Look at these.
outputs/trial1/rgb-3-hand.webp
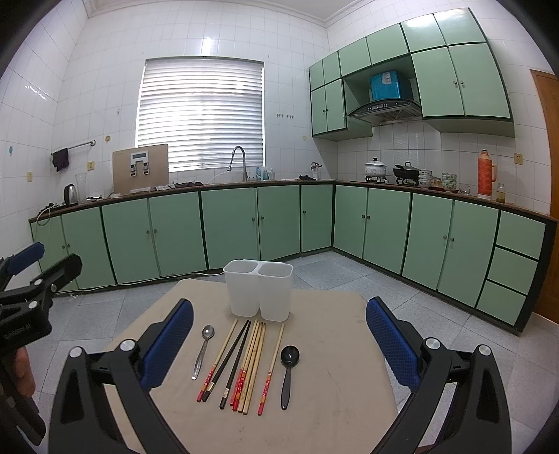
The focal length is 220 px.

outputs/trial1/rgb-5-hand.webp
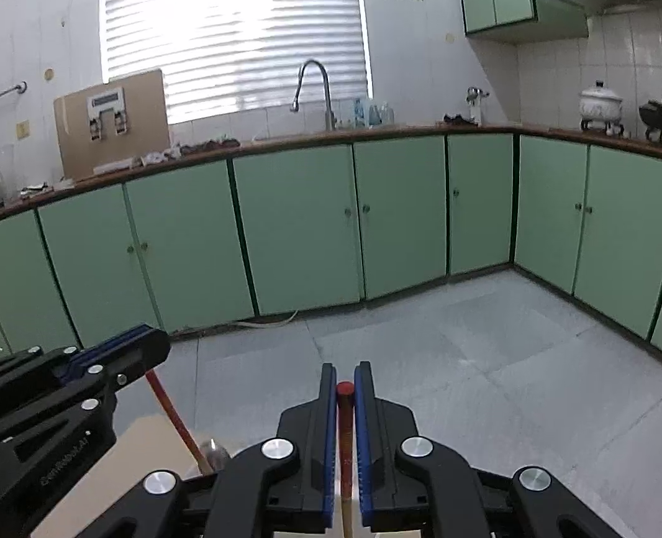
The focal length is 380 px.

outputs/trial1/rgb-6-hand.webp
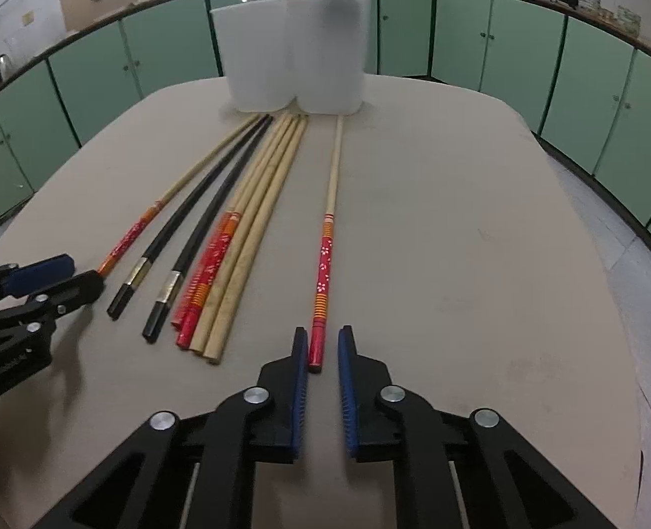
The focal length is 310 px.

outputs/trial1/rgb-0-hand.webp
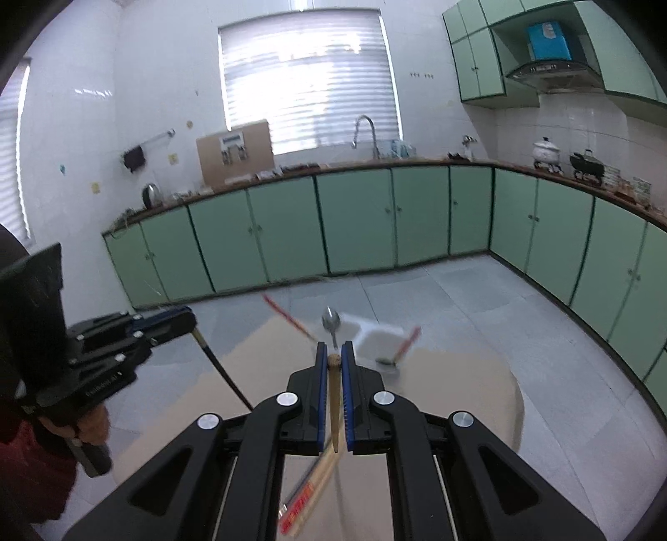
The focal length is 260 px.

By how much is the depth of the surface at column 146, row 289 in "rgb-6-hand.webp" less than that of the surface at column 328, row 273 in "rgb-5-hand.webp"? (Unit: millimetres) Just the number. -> 1496
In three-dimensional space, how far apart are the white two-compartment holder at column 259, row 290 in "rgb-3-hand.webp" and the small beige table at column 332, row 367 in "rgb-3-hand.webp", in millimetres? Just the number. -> 224
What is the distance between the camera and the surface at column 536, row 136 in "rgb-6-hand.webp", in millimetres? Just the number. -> 1216
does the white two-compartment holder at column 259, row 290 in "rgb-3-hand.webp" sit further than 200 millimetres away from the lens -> Yes
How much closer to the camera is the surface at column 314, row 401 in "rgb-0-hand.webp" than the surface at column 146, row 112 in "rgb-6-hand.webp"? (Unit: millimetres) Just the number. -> 272
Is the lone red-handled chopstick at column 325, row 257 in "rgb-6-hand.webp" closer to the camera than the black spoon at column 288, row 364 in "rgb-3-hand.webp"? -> Yes
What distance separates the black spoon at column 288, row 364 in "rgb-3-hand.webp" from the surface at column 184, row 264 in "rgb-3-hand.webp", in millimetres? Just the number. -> 1585
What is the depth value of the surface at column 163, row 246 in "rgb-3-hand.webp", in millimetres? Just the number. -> 1579
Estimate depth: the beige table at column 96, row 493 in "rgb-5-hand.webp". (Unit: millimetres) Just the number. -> 339
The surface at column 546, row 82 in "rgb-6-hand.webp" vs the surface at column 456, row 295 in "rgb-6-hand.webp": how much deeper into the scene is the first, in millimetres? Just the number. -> 858
